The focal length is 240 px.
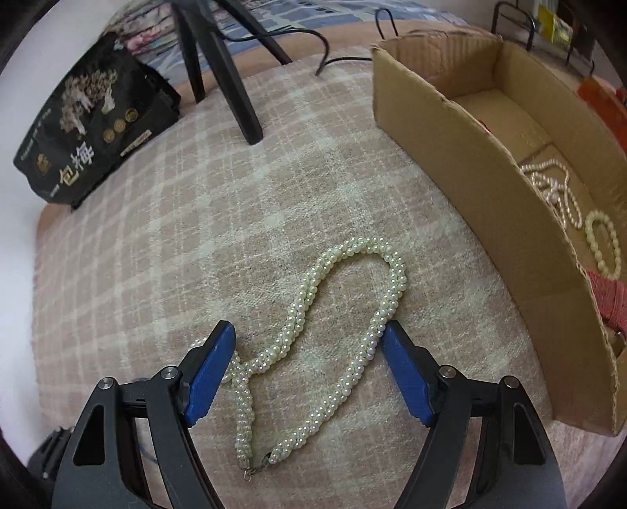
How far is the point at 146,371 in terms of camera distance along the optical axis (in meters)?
0.126

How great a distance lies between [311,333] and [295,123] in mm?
148

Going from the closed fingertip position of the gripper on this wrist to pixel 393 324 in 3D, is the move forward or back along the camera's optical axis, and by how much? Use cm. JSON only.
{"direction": "back", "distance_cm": 2.5}

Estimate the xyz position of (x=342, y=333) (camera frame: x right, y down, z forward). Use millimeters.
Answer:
(16, 36, 113)

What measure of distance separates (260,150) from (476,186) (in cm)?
14.2

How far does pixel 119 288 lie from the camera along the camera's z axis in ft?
0.494

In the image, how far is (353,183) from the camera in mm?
136

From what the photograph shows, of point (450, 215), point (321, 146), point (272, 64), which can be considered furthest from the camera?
point (272, 64)

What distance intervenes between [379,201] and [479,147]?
0.220ft

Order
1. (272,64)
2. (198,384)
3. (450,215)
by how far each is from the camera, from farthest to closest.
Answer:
(272,64) > (450,215) > (198,384)

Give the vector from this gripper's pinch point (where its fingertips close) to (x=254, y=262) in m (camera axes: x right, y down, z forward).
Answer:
(-0.032, -0.035, 0.004)

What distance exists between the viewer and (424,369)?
72 mm

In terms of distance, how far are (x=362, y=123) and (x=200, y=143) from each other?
0.138 m

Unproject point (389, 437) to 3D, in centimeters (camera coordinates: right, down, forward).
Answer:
(4.0, 8.8, 9.1)

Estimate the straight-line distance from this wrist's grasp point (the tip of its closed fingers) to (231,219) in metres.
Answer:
0.082

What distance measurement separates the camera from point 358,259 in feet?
0.401

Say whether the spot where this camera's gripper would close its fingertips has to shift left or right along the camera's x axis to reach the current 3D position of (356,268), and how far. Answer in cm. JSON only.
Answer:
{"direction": "right", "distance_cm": 2.3}

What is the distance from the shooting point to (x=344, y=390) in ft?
0.331

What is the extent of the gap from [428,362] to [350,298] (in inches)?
2.01

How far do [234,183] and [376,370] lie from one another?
0.471 ft

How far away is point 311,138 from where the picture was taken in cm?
15.3

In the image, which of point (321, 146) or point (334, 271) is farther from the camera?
point (321, 146)

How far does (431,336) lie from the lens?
103 mm

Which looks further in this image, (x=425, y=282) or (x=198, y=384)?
(x=425, y=282)

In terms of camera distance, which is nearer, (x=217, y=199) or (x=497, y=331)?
(x=497, y=331)

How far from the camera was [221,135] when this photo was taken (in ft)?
0.583

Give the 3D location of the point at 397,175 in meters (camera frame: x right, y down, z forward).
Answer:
(0.053, -0.051, 0.132)
